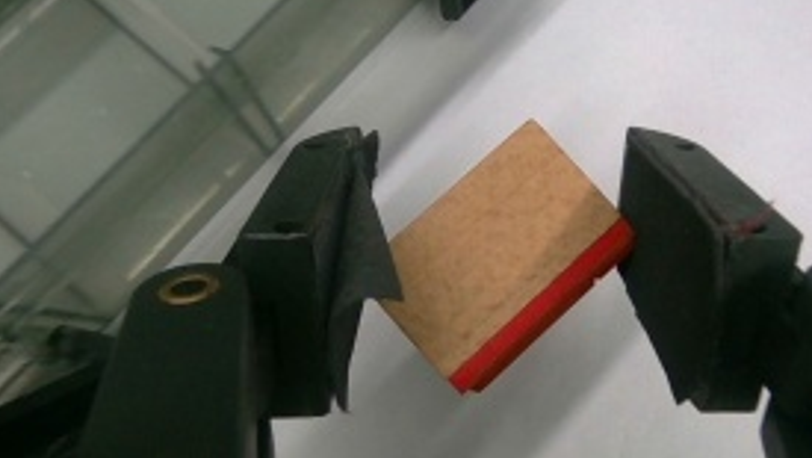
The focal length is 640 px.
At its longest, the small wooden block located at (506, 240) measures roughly 0.032 m.
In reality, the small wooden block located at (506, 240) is 0.022 m wide.
